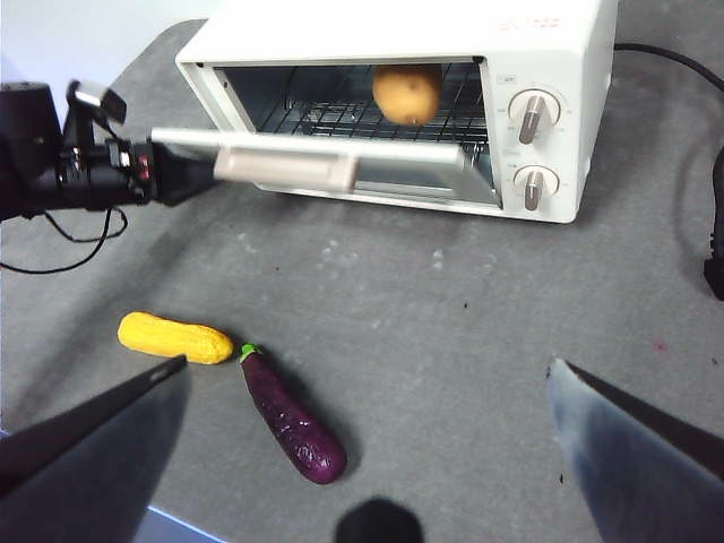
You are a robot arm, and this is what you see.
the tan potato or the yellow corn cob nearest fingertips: tan potato
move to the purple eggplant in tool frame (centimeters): left 6.3 / down 19.1 / forward 22.3
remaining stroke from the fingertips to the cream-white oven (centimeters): 25.4
